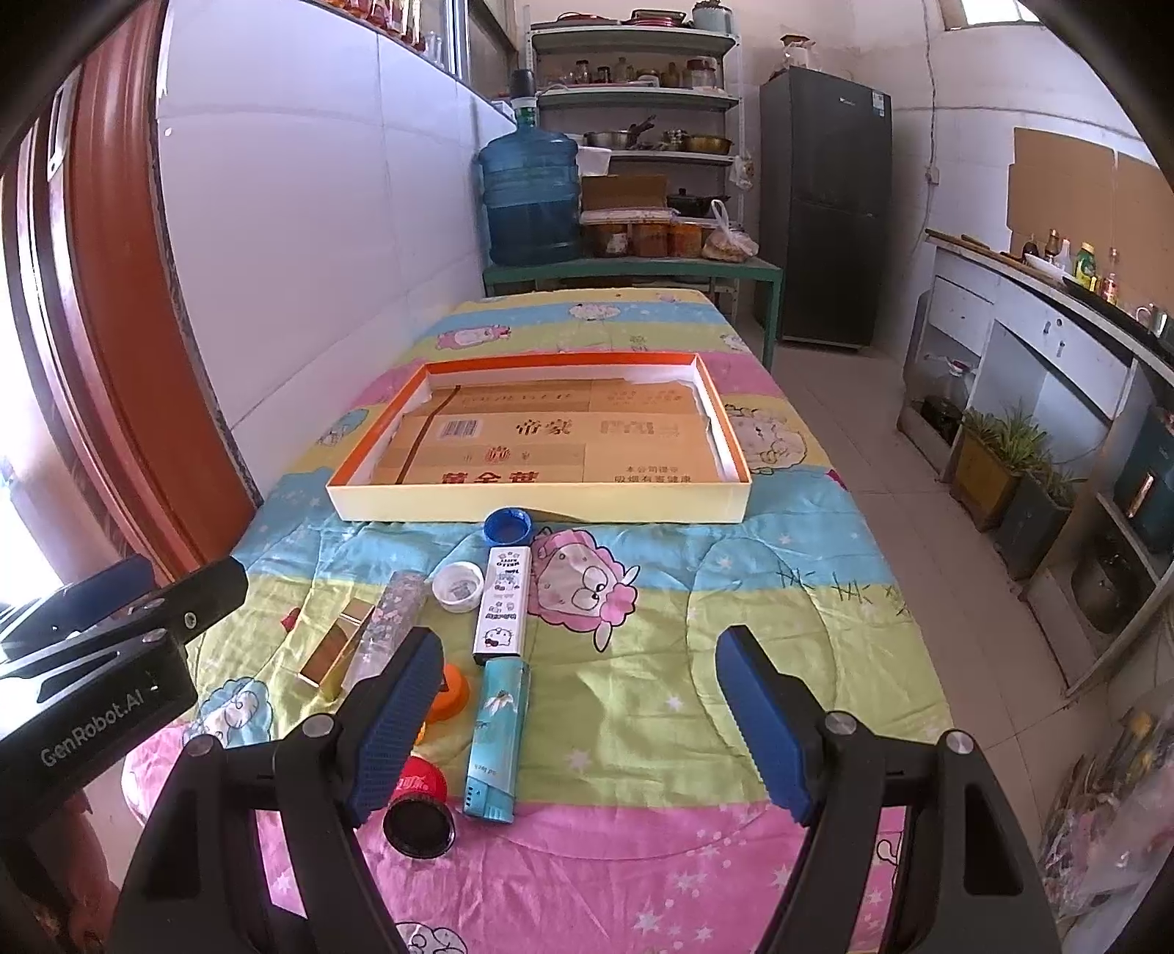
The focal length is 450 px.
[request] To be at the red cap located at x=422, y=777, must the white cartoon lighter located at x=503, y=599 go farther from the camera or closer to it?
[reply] closer
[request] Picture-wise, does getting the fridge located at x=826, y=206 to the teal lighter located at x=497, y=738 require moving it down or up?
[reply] down
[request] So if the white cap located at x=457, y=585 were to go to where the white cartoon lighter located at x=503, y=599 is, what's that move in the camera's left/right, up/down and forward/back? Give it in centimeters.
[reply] right: 3.1 cm, down: 0.4 cm and back: 1.5 cm
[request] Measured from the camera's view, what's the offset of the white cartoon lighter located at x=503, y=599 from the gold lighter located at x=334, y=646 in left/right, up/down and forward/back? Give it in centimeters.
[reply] right: 9.3 cm, up: 2.6 cm and forward: 2.9 cm
